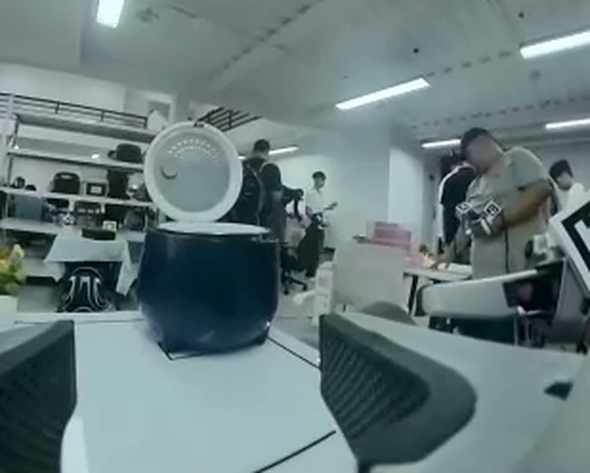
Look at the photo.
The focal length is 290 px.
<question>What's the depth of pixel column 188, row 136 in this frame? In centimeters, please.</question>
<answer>66.5 centimeters</answer>
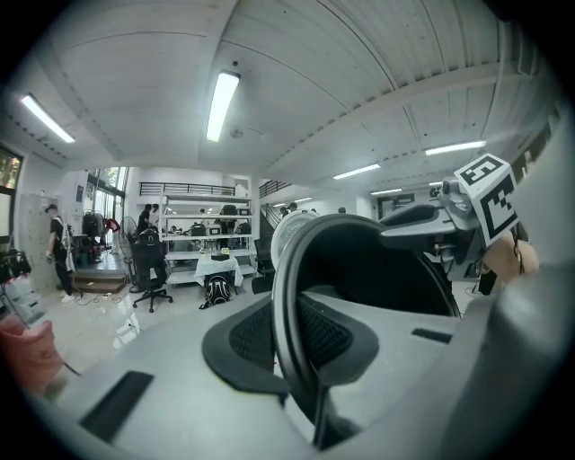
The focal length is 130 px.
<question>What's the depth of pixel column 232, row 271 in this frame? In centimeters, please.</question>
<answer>221.6 centimeters</answer>
